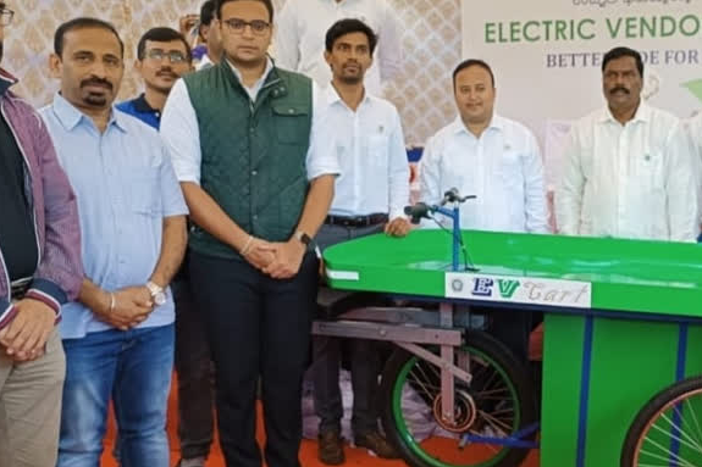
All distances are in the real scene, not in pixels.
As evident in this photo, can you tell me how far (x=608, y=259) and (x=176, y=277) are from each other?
1.51 meters

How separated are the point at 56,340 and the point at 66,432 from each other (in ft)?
0.95

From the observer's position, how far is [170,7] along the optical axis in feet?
16.5

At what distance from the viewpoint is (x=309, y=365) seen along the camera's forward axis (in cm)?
339

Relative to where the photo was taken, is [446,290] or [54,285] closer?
[54,285]

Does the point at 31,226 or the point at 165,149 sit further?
the point at 165,149

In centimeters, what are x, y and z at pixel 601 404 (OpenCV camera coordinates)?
(76, 52, 249)

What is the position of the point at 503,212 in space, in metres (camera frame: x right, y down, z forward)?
(0.62, -0.08, 3.32)

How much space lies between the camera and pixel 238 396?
2.43 m

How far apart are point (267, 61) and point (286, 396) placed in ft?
3.27

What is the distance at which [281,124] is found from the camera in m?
2.38

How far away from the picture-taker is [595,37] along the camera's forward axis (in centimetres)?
449

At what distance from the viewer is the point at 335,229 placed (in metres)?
3.21

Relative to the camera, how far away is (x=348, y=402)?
360 centimetres

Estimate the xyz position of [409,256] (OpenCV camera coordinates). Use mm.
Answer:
(221, 87, 3102)

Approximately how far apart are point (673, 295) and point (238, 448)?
1311 millimetres

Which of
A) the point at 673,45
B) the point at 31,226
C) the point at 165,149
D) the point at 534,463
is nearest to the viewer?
the point at 31,226

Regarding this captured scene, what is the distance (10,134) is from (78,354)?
0.57 m

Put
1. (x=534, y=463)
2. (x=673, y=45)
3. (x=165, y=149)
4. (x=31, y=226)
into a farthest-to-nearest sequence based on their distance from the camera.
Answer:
(x=673, y=45) > (x=534, y=463) > (x=165, y=149) > (x=31, y=226)

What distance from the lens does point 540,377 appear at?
118 inches

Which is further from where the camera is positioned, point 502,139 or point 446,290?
point 502,139

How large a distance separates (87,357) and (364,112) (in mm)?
1595

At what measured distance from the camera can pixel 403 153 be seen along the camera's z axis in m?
3.33
